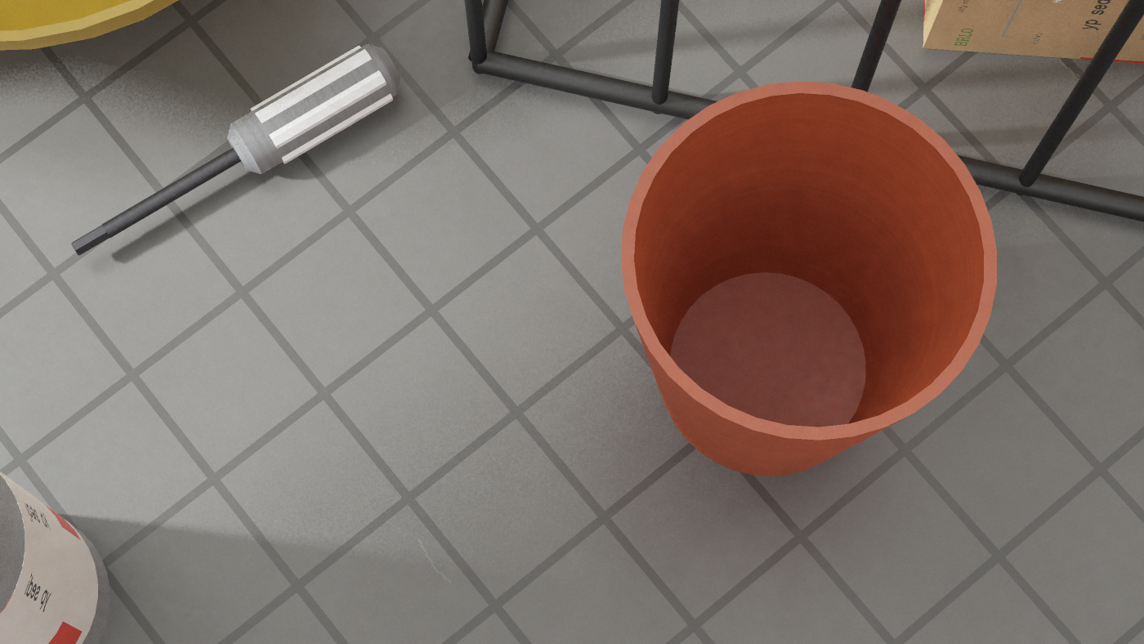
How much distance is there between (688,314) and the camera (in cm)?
55.8

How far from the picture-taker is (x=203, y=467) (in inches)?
21.65

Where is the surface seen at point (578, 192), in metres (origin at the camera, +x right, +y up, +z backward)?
(0.002, 0.037, -0.572)

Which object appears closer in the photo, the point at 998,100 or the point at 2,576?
the point at 2,576

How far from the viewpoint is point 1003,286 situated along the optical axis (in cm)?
56.4

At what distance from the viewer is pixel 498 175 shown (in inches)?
22.58

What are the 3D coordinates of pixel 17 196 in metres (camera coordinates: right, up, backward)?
(-0.158, 0.036, -0.572)

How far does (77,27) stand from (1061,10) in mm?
267

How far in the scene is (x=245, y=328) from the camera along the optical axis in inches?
22.08

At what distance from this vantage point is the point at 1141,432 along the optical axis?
1.814 ft

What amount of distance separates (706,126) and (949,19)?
0.127 metres

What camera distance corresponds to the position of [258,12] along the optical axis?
1.927 ft

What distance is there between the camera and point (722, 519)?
546 mm

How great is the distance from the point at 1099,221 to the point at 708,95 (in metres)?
0.117

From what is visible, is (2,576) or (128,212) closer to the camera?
(2,576)

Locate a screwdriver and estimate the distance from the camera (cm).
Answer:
[281,128], 55.9 cm

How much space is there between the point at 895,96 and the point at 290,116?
0.571ft
